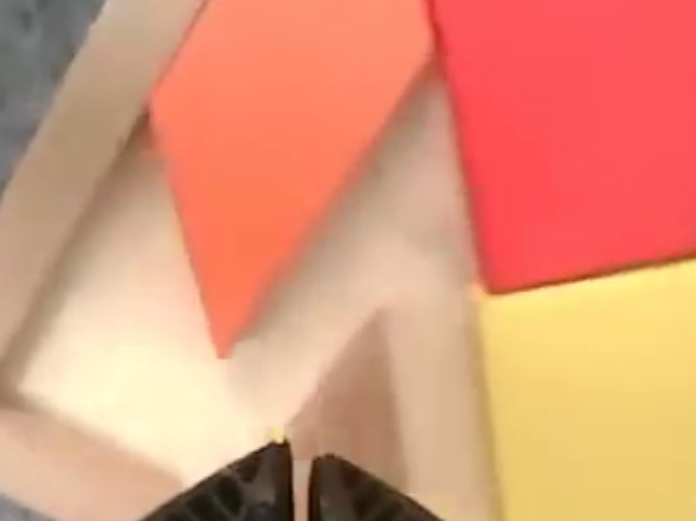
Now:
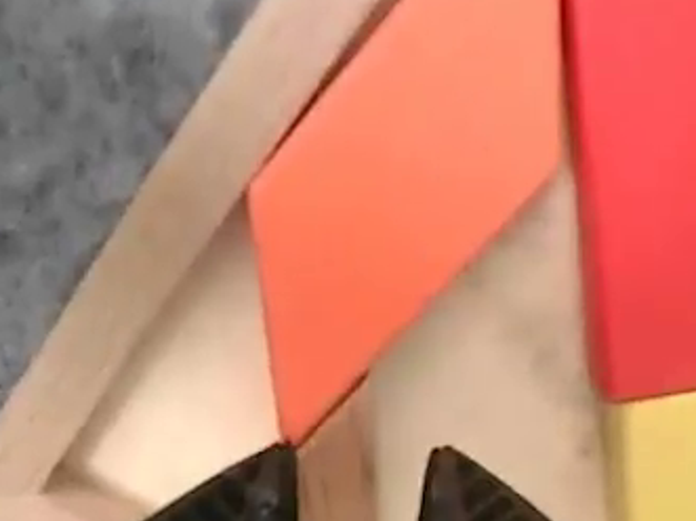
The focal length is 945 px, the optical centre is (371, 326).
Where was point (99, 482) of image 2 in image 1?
[29, 400]
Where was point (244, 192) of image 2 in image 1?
[146, 104]
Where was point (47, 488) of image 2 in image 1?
out of view
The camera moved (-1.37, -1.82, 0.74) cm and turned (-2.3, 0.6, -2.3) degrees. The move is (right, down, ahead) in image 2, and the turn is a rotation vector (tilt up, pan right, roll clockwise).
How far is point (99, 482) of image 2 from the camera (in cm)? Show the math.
In image 1: (29, 400)
Lens distortion: small
With the camera's turn undone = (29, 400) rotated by (2.3, -0.6, 2.3) degrees = (17, 348)
Parallax in y = 348 − 482 = -134 px
Pixels from centre = 348 − 326 = 22 px
Depth = (focal length × move down − pixels from centre × move ahead) ÷ parallax = (945 × (-1.82) − 22 × 0.74) ÷ (-134) = (-1719.9 − 16.28) ÷ (-134) = -1736.18 ÷ (-134) = 13.0 cm
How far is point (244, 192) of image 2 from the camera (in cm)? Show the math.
In image 1: (146, 104)
Lens distortion: small
With the camera's turn undone = (146, 104) rotated by (2.3, -0.6, 2.3) degrees = (143, 54)
Parallax in y = 54 − 192 = -138 px
Pixels from centre = 54 − 326 = -272 px
Depth = (focal length × move down − pixels from centre × move ahead) ÷ parallax = (945 × (-1.82) − (-272) × 0.74) ÷ (-138) = (-1719.9 − (-201.28)) ÷ (-138) = -1518.62 ÷ (-138) = 11.0 cm
